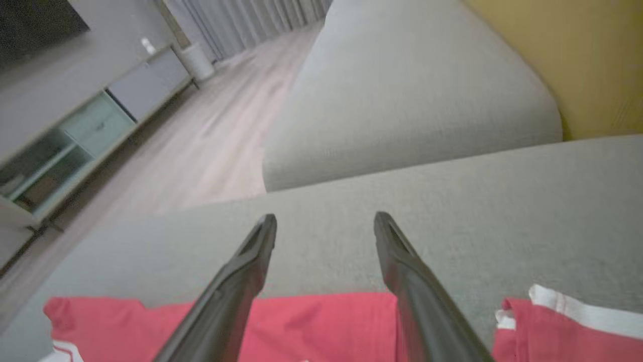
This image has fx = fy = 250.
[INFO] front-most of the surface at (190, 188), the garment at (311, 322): the garment at (311, 322)
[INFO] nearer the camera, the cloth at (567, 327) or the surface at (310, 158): the cloth at (567, 327)
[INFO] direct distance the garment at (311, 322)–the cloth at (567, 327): 0.16 metres
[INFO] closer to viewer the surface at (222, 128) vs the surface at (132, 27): the surface at (222, 128)
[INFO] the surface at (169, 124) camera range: 2.21 metres
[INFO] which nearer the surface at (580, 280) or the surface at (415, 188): the surface at (580, 280)
